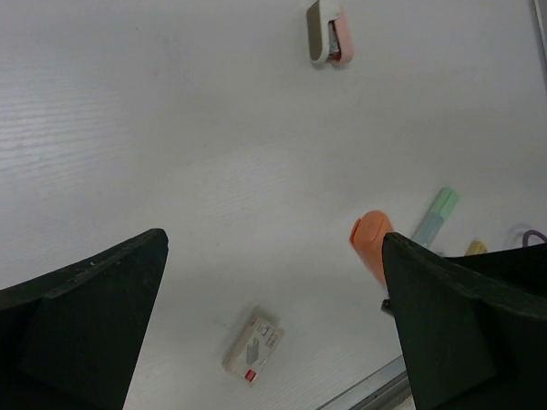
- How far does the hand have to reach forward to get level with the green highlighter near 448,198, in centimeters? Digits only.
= 19.9
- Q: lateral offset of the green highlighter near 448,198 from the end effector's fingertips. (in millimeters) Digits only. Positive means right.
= 207
